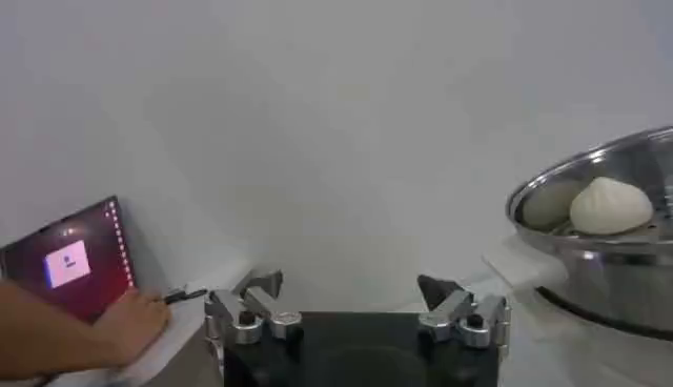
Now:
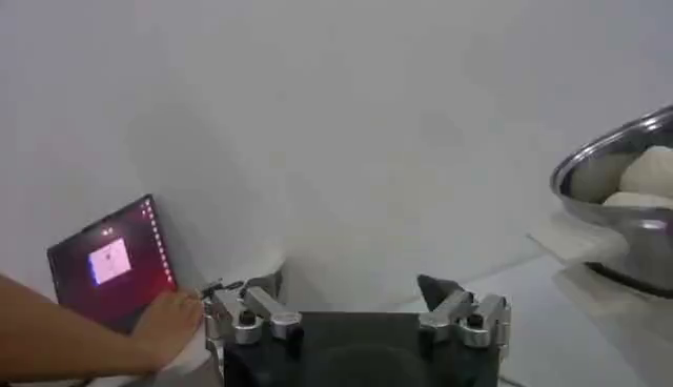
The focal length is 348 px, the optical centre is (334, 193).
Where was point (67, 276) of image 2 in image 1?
[19, 277]
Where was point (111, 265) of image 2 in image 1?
[69, 267]
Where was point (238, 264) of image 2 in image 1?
[204, 271]
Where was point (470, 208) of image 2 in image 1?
[436, 225]
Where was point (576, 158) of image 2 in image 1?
[530, 186]
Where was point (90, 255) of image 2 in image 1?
[47, 256]
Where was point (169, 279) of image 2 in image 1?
[131, 283]
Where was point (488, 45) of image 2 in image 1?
[458, 69]
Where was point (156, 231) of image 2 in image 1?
[119, 234]
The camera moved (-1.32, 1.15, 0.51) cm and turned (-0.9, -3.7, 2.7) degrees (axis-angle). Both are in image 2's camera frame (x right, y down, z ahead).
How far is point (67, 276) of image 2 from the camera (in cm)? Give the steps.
Same point in image 1: (19, 277)
Lens distortion: small
Without the rotation = (19, 277) rotated by (0.9, 3.7, -2.7) degrees = (63, 280)
Parallax in x = 63 - 67 = -4 px, too small to triangulate
Estimated depth ~ 86.1 cm
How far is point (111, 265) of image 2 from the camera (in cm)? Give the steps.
Same point in image 1: (69, 267)
Lens distortion: small
Without the rotation = (69, 267) rotated by (0.9, 3.7, -2.7) degrees = (107, 269)
Parallax in x = 107 - 111 = -4 px, too small to triangulate
Estimated depth ~ 81.5 cm
